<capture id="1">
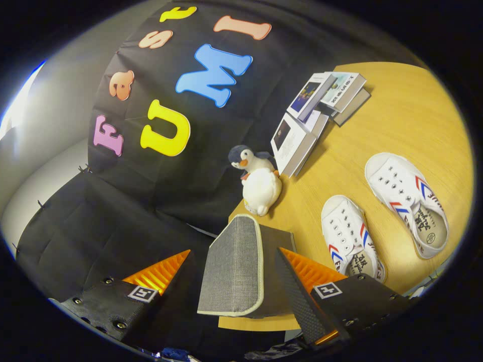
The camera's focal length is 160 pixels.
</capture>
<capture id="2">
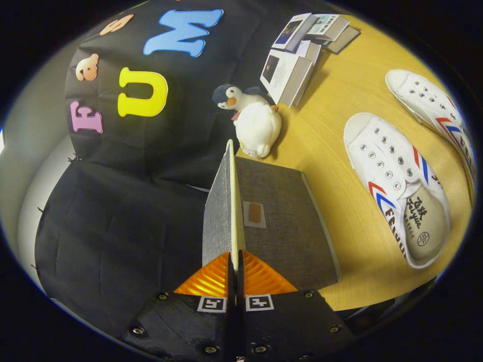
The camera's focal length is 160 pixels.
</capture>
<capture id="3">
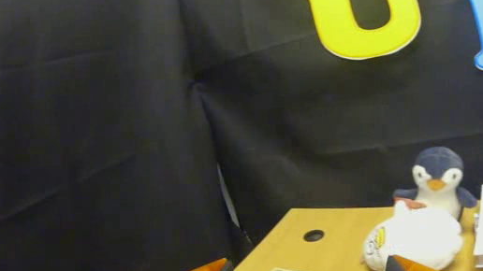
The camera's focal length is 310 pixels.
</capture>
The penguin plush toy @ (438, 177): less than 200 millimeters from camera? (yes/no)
no
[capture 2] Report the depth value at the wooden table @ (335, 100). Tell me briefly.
The depth is 257 millimeters.
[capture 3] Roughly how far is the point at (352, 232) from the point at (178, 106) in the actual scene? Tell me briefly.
Around 761 millimeters, point to point.
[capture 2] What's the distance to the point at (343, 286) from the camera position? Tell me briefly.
Somewhere near 166 millimeters.
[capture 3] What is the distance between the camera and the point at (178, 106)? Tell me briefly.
Looks like 1102 millimeters.
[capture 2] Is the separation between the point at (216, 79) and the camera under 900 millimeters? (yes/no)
yes
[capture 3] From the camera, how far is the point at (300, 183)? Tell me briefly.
I'd say 1027 millimeters.
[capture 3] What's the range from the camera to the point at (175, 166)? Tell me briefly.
1057 millimeters, roughly.
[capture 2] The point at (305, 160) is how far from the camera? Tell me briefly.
It's 343 millimeters away.
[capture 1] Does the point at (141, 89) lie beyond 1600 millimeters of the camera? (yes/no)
no
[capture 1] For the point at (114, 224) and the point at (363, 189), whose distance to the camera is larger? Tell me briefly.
Probably the point at (114, 224).
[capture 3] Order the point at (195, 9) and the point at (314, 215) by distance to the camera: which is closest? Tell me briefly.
The point at (314, 215) is closer.
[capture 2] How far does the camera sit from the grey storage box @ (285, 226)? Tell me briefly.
209 millimeters.
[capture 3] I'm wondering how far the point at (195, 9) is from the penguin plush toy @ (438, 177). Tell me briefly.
approx 1061 millimeters
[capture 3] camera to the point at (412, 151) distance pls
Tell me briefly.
Around 765 millimeters.
